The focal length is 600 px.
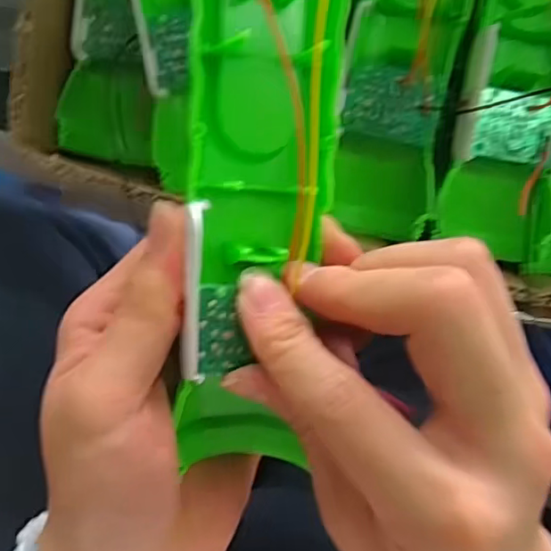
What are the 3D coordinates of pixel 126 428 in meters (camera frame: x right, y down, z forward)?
(-0.041, 0.042, 0.159)

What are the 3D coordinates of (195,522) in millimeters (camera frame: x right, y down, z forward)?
(-26, 81, 188)

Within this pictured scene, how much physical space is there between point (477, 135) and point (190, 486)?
0.174 metres

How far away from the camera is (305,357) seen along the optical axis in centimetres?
15.6

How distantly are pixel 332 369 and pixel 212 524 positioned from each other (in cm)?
8.0

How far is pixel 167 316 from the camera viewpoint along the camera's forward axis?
0.545 ft

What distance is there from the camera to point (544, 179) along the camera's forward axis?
0.838 ft

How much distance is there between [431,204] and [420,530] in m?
0.146

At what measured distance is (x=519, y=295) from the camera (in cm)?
25.3

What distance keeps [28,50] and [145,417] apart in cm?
14.9

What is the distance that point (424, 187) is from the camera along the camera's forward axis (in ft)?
0.832

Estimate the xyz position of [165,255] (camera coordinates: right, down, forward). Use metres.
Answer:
(-0.030, -0.004, 0.165)

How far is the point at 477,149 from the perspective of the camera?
9.81 inches

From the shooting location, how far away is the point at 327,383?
0.150m

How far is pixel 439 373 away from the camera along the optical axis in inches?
5.65

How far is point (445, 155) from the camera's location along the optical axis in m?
0.257
